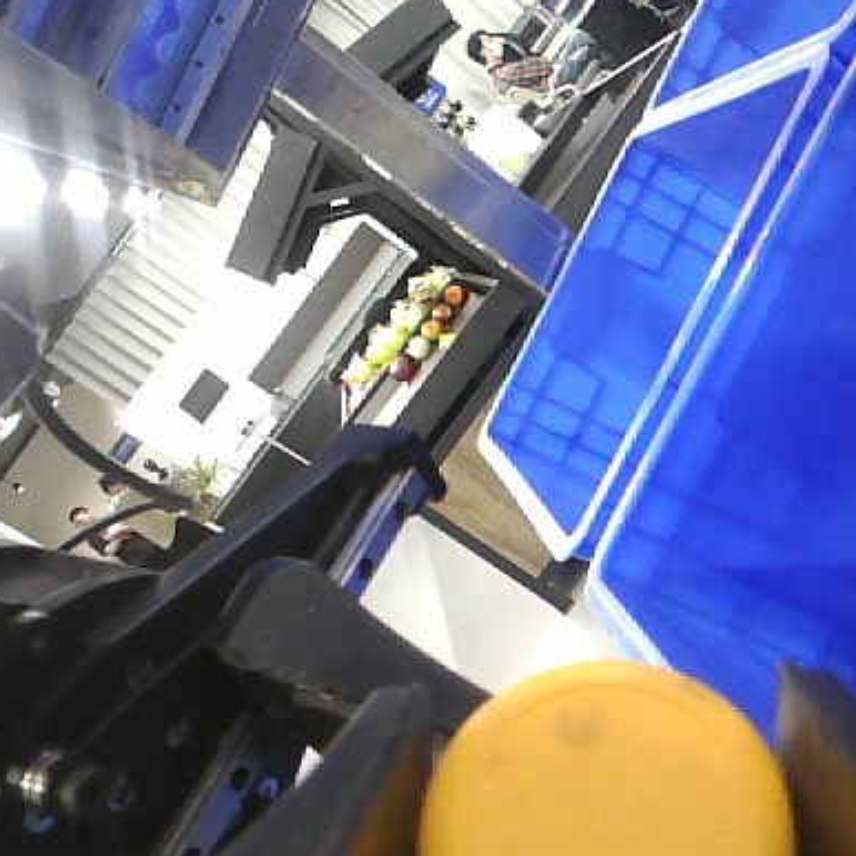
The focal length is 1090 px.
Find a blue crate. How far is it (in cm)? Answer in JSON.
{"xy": [701, 176], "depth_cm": 93.9}
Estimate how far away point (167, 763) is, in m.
0.185
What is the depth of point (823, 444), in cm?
57.0
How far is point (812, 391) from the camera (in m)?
0.563
